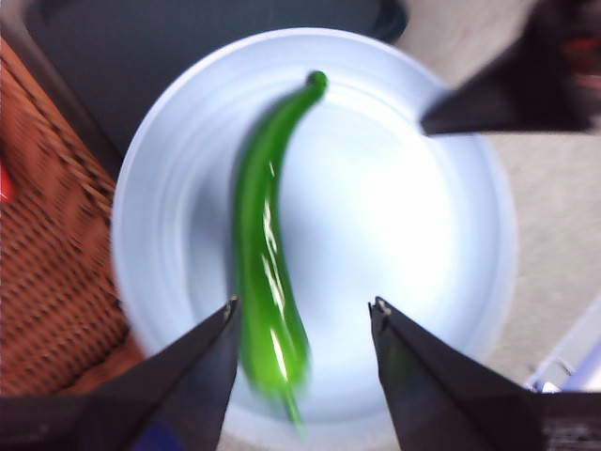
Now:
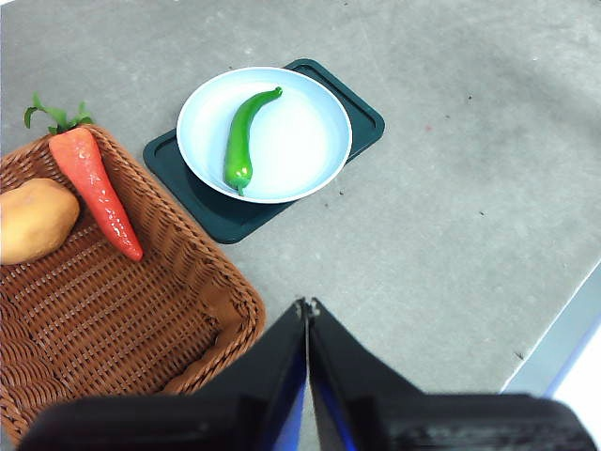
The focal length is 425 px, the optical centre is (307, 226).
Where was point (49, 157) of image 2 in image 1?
out of view
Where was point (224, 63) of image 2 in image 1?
out of view
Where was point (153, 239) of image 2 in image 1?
[29, 165]
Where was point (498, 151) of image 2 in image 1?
hidden
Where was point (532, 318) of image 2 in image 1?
[556, 320]
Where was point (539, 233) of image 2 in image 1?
[581, 205]
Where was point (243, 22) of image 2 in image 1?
out of view
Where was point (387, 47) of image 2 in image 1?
out of view
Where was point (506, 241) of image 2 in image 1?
[540, 213]
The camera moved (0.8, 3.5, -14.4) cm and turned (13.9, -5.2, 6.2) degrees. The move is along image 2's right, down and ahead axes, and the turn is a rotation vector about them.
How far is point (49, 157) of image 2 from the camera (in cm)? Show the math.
Match in image 1: out of view, so can't triangulate
Depth by eye: about 42.3 cm
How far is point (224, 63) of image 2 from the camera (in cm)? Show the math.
Match in image 1: out of view, so can't triangulate
Depth by eye: about 57.8 cm
